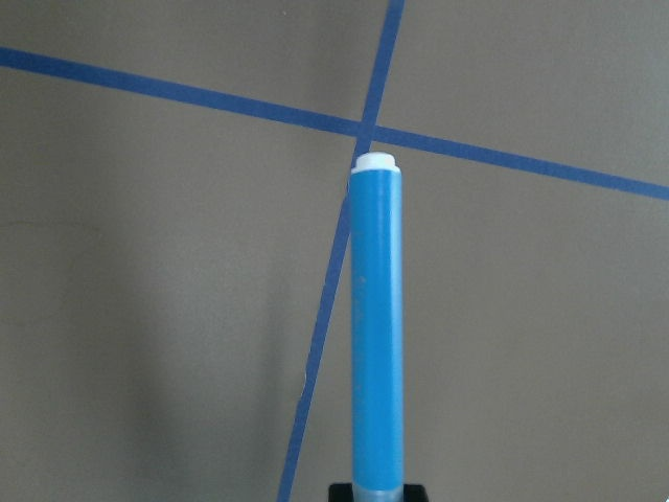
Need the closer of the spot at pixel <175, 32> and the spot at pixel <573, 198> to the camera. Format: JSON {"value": "spot at pixel <175, 32>"}
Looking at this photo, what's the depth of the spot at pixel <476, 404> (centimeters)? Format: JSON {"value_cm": 40.2}
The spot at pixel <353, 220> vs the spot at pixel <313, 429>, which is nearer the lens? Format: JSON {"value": "spot at pixel <353, 220>"}
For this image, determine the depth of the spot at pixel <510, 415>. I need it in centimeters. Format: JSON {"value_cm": 41.3}
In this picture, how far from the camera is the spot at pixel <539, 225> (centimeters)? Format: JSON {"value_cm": 36.0}
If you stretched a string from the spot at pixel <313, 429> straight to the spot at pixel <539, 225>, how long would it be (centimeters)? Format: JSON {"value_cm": 23.4}
